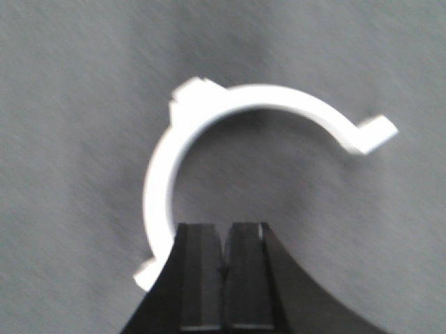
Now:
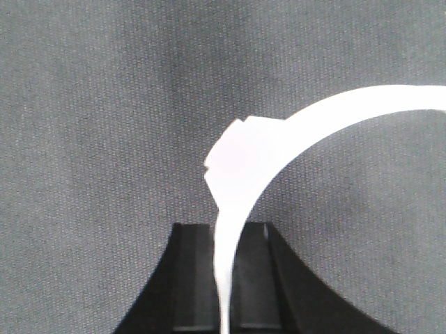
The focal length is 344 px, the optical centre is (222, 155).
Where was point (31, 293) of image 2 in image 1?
out of view
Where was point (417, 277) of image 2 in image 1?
[378, 266]
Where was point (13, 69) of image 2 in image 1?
out of view
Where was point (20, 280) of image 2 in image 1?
out of view
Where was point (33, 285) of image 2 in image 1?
out of view
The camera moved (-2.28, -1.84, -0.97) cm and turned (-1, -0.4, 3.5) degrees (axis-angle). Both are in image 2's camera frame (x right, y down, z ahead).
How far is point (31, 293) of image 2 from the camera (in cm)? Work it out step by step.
In image 1: out of view, so can't triangulate
Depth by eye ≈ 21.6 cm
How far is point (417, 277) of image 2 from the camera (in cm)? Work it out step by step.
In image 1: (378, 266)
Lens distortion: small
Without the rotation = (378, 266) rotated by (1, 0.4, -3.5) degrees = (386, 250)
Disparity in x = 386 - 417 = -31 px
Pixels from centre = 386 - 222 = 164 px
Depth = (focal length * move right - pixels from centre * move ahead) / disparity = (344 * (-2.28) - 164 * (-0.97)) / (-31) = (-784.32 - (-159.08)) / (-31) = -625.24 / (-31) = 20.2 cm
